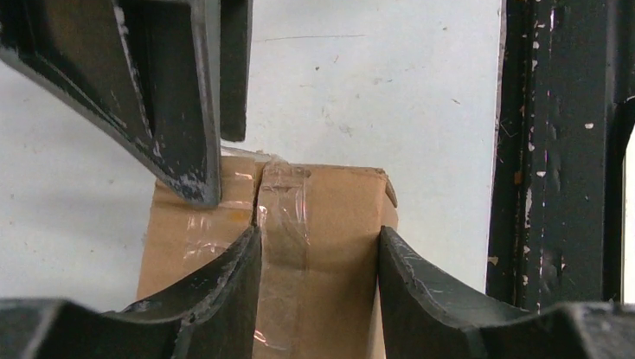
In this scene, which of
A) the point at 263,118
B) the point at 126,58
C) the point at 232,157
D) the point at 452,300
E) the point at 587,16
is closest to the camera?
the point at 452,300

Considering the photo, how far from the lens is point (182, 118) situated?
0.139m

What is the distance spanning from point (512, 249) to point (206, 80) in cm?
19.7

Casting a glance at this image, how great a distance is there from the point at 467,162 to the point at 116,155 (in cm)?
30.5

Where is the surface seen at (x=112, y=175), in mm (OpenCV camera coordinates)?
(-189, -4, 347)

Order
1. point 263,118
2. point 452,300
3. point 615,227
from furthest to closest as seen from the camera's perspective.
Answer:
point 263,118, point 615,227, point 452,300

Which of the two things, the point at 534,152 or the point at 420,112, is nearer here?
the point at 534,152

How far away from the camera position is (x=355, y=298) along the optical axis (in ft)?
0.435

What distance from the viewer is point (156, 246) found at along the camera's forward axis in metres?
0.157

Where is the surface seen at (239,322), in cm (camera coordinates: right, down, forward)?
(-2.0, 3.6, 9.4)

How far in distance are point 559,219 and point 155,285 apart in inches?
8.61

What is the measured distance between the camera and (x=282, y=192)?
145 millimetres

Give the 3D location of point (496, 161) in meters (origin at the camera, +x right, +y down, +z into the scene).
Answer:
(0.114, -0.012, 0.234)

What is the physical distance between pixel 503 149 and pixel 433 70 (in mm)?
72

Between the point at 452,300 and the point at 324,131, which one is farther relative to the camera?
the point at 324,131

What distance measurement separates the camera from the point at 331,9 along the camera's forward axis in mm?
295

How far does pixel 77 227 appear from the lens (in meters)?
0.351

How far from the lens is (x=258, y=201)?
5.80 inches

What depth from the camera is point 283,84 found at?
298 millimetres

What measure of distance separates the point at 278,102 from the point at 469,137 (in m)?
0.146

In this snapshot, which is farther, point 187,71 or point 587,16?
point 587,16

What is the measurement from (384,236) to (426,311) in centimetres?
5.5

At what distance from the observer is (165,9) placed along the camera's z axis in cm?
12.6
